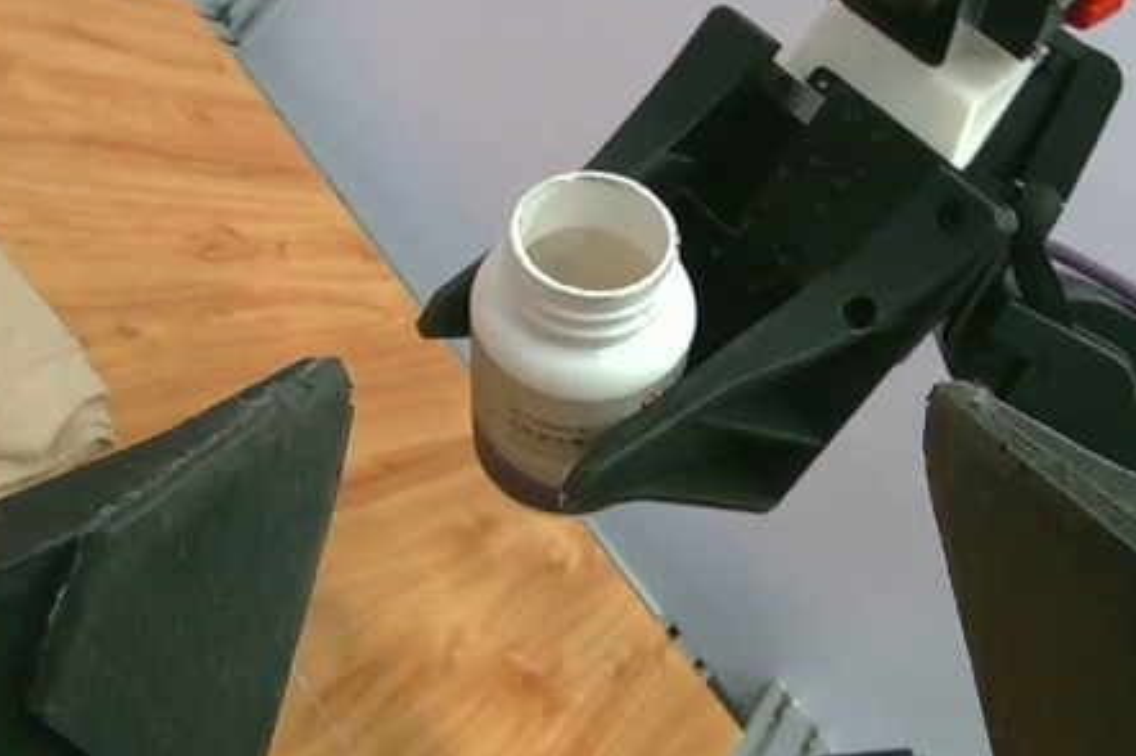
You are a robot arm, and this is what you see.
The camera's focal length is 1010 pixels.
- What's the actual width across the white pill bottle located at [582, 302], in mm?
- 46 mm
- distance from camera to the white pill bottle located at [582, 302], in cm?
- 19.8 cm
